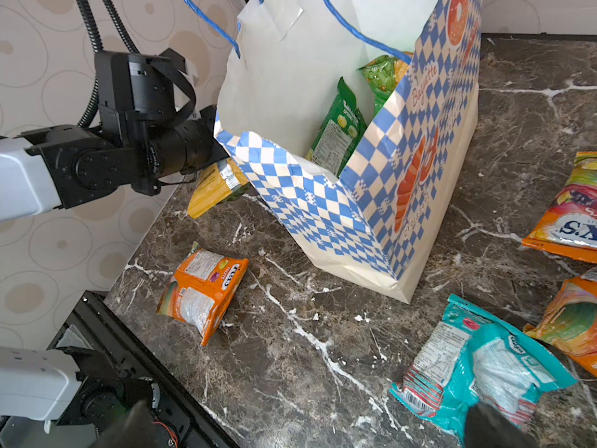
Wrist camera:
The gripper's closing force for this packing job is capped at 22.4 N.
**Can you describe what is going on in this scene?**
A large paper bag with a blue and white checkered pattern is tilted on a dark marbled surface, with a black and white robot arm at its edge. Several shiny snack packets are inside the bag and scattered around it. The wall behind has a pale pattern of circles.

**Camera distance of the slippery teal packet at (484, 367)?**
I'd estimate 31.9 cm.

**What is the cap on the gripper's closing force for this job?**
The closing force is capped at 22.4 N.

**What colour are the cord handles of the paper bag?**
Blue

